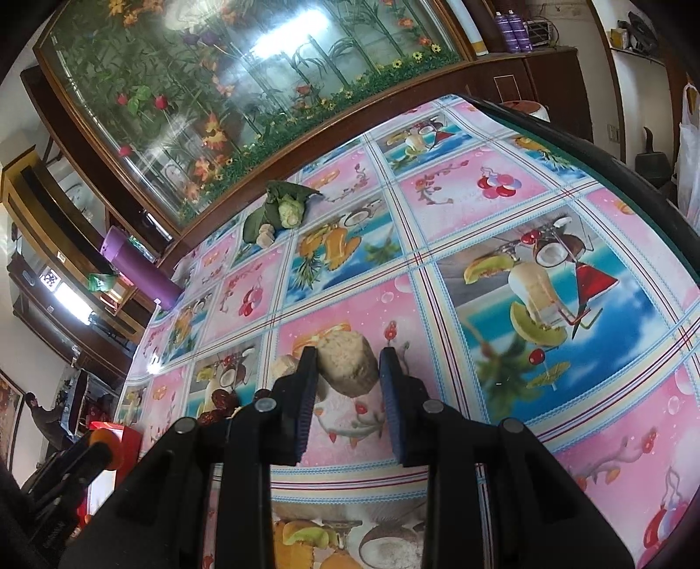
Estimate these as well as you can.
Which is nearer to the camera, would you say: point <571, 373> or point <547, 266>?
point <571, 373>
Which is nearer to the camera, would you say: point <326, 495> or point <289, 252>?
point <326, 495>
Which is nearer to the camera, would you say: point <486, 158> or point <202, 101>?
point <486, 158>
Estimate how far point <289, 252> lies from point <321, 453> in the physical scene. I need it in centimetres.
23.9 centimeters
